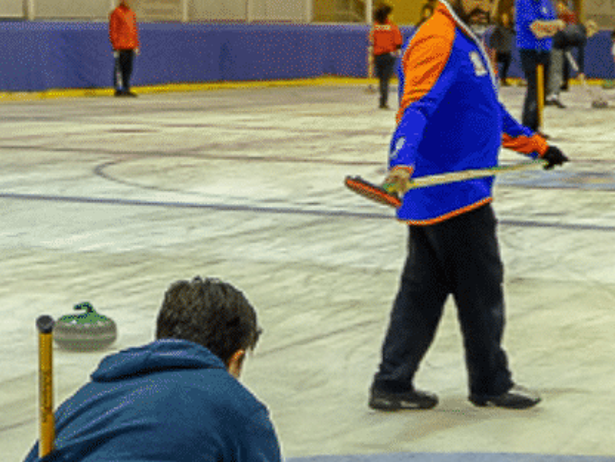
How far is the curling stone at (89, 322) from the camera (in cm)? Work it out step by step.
Edge pixels: (53, 326), (117, 326)
Real span ~ 28.9 cm
Apparent span = 117 - 53 = 64 px
Focal length ~ 1800 px
Distance = focal length * real span / apparent span = 1800 * 28.9 / 64 = 812.8 cm
